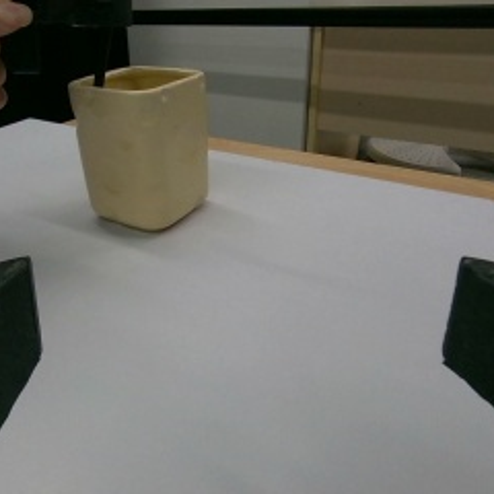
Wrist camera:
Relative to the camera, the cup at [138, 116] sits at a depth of 29.8 cm.
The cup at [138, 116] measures 9.6 cm across.
